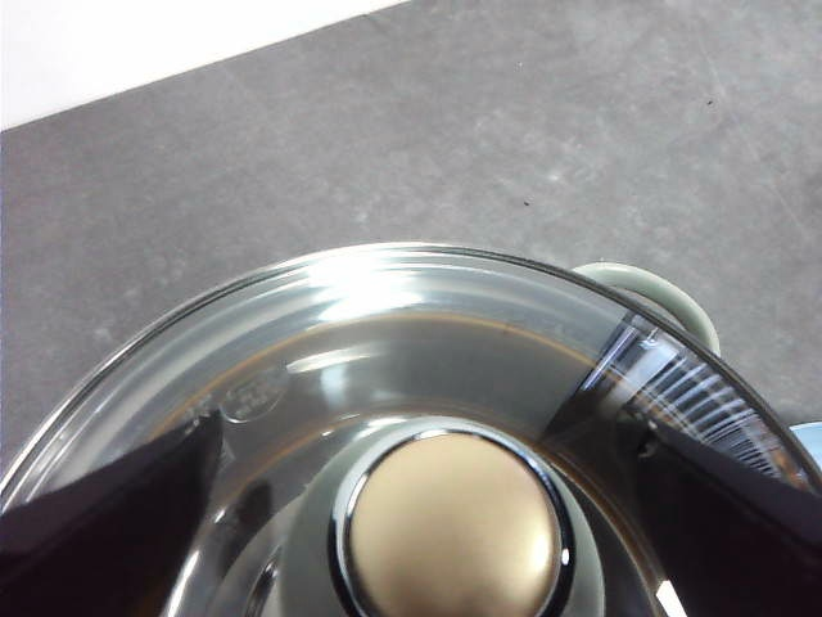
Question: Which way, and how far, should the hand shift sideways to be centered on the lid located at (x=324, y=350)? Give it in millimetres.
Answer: left by 35

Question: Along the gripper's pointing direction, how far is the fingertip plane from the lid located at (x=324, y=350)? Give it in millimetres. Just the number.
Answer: 78

